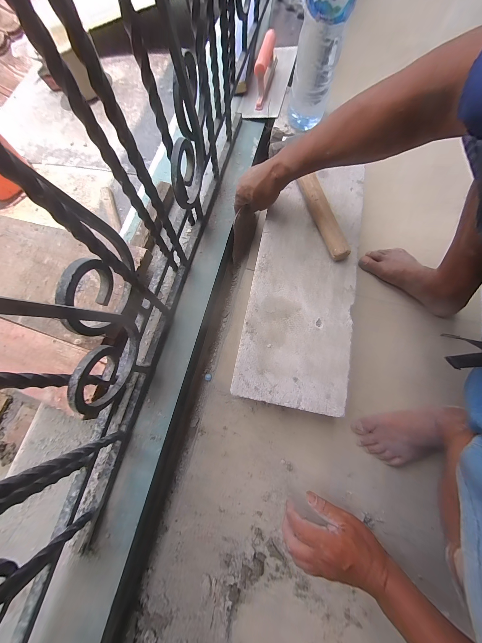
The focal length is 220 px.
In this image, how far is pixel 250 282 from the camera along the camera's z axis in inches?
20.56

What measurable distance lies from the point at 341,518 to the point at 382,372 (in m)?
0.29

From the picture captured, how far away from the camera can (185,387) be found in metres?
0.48

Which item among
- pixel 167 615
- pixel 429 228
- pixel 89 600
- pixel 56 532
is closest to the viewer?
pixel 56 532

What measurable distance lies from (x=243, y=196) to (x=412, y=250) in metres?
0.44

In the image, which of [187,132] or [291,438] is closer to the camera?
[187,132]

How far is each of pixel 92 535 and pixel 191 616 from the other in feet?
0.77

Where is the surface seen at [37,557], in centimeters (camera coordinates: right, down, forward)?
(-21.6, 25.1, 23.3)

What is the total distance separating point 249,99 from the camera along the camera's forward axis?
0.55 m

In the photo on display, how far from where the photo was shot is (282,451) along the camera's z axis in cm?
43.9

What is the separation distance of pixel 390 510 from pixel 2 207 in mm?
1434

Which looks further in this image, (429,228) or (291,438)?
(429,228)

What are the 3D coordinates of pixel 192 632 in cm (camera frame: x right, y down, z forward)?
(-8.0, 51.4, 36.2)

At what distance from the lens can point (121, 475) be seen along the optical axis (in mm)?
349

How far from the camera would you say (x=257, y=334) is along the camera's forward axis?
0.40 m

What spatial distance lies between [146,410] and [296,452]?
11.83 inches

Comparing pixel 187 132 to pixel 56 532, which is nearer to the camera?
pixel 56 532

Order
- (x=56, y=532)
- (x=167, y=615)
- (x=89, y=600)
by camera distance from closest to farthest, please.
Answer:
1. (x=56, y=532)
2. (x=89, y=600)
3. (x=167, y=615)

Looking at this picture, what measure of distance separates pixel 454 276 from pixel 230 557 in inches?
25.45

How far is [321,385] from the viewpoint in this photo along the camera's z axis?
0.38 meters

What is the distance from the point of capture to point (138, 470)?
0.35 meters

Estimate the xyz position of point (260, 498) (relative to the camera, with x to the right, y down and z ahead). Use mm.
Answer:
(37, 335, 415)

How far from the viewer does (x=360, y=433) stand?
0.43 meters
